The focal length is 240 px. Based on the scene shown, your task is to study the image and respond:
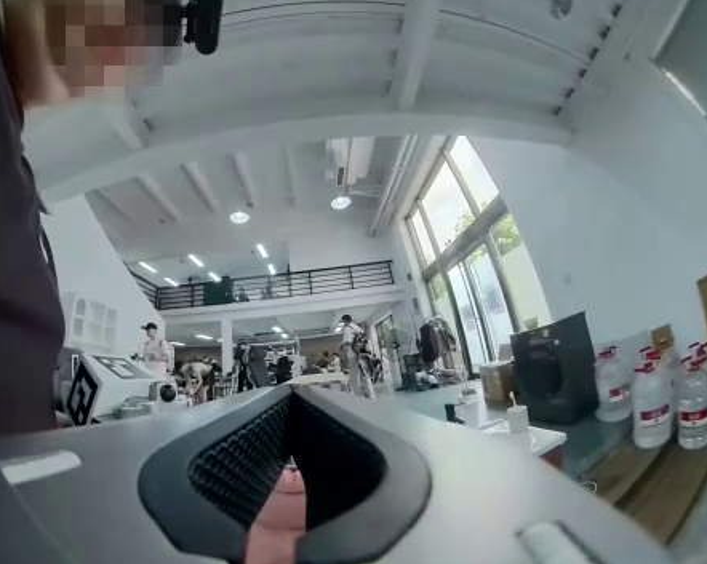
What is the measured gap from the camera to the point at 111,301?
8.773 feet

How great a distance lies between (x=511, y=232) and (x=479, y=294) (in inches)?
54.39

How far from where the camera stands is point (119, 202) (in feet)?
14.761

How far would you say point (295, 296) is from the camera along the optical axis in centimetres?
667.5

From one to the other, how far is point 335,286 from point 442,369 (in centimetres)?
350.3

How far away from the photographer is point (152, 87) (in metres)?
0.912

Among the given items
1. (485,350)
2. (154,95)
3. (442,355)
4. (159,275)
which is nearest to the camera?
(154,95)

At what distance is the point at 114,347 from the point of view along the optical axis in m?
2.565

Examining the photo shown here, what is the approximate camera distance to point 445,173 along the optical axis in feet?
15.918

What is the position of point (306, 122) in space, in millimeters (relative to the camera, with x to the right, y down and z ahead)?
(-267, -1040, 1360)

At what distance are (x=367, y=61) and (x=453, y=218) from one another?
4168 mm

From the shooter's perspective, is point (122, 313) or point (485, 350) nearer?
point (122, 313)

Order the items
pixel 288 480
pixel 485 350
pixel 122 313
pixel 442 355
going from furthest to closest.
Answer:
pixel 442 355
pixel 485 350
pixel 122 313
pixel 288 480

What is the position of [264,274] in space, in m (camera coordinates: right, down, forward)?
(-2.553, -0.221, 6.636)

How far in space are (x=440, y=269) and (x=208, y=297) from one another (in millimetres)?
6257

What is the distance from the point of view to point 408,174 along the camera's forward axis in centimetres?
530.6

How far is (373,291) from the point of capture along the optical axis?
278.01 inches

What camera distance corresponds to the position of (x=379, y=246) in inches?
290.62

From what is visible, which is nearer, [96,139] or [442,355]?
[96,139]

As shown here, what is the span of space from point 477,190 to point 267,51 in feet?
13.124

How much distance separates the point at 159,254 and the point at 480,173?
27.007 ft

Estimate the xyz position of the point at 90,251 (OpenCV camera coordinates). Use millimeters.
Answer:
(-3871, -416, 2260)

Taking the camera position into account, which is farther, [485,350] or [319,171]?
[319,171]
